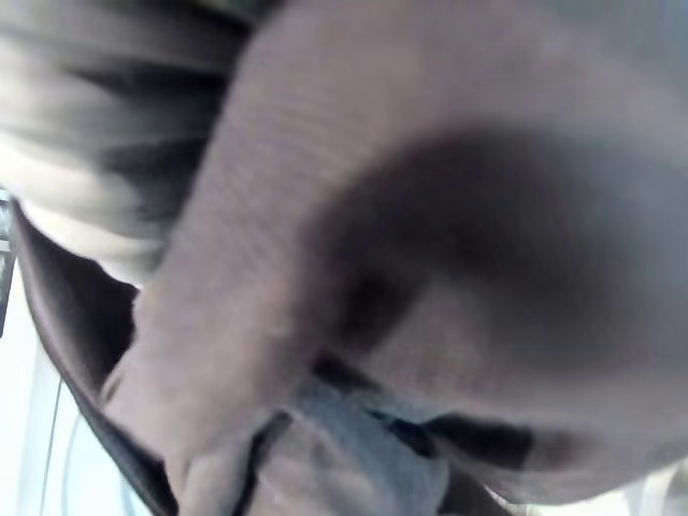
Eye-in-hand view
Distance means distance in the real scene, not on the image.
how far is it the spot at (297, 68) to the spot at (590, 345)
About 7.6 cm, straight-line.
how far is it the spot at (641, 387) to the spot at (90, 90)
About 11.9 cm, straight-line.
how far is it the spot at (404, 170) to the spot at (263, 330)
About 4.2 cm, straight-line.
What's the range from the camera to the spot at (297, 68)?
It's 5.6 cm away.
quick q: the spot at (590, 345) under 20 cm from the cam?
Yes
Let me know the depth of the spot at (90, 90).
Approximately 5.6 cm.
